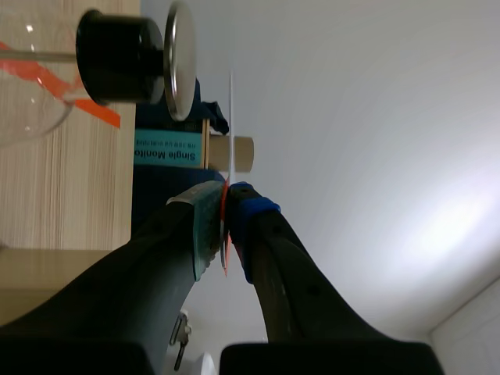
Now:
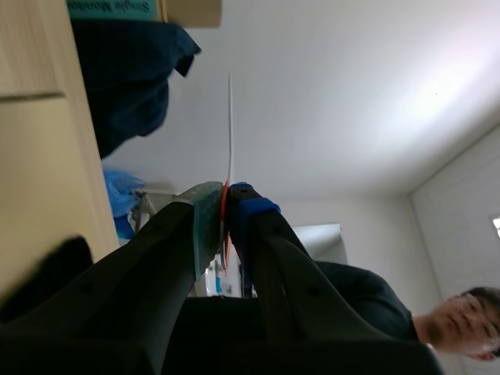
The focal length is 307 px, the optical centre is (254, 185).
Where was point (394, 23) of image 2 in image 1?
[398, 169]
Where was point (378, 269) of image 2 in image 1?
out of view
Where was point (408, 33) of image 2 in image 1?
[412, 177]
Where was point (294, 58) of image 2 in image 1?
[309, 191]
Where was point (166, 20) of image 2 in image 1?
[207, 167]
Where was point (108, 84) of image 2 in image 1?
[150, 215]
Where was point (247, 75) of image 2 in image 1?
hidden
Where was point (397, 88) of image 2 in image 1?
[405, 223]
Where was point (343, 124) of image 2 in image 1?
[355, 253]
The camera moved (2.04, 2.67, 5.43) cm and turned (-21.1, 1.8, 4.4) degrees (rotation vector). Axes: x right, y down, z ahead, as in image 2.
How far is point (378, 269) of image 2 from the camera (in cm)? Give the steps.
Match in image 1: out of view, so can't triangulate
Depth by eye: about 229.5 cm
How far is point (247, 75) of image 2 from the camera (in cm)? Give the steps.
Match in image 1: hidden, so can't triangulate
Depth by eye: about 122.2 cm
